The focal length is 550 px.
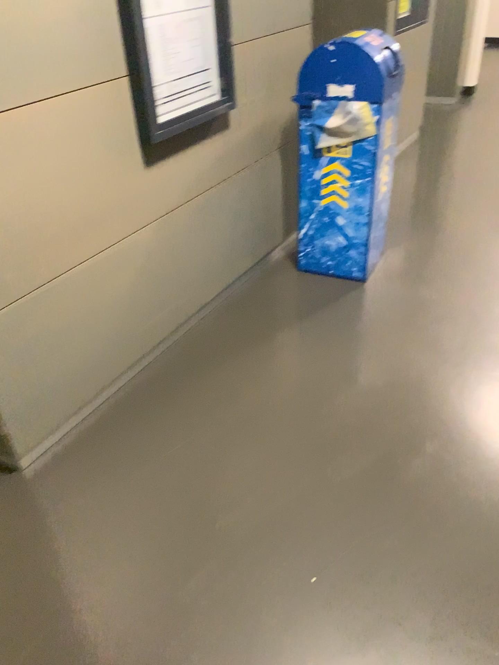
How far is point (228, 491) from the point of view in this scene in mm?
1739

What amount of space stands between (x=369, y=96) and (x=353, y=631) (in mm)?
1979

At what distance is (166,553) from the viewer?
5.15 feet

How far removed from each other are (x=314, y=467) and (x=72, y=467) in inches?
31.9

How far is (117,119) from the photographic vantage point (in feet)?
5.90

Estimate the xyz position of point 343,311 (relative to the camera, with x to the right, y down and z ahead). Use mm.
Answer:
(437, -63, 2553)

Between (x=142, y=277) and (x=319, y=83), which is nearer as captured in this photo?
(x=142, y=277)

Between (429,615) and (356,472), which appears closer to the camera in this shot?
(429,615)

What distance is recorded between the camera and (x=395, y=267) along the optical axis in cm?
287

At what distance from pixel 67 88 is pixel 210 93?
2.35ft

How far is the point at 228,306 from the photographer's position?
8.69 feet

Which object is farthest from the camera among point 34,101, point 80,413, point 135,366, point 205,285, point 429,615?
point 205,285

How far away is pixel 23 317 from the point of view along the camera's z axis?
1.69 meters

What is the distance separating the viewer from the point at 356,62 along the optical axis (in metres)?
2.26

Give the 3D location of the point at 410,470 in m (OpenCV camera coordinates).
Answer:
(0.52, 0.46, 1.77)

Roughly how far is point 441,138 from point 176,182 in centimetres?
342

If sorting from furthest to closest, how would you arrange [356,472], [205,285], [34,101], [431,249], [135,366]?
1. [431,249]
2. [205,285]
3. [135,366]
4. [356,472]
5. [34,101]

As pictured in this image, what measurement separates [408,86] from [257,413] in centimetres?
333

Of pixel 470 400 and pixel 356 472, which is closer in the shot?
pixel 356 472

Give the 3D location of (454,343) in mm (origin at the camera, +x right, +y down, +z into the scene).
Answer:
(864, 74, 2314)

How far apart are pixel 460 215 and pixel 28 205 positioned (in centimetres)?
267

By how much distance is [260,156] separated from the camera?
2.67 metres

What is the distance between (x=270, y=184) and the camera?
2.84m
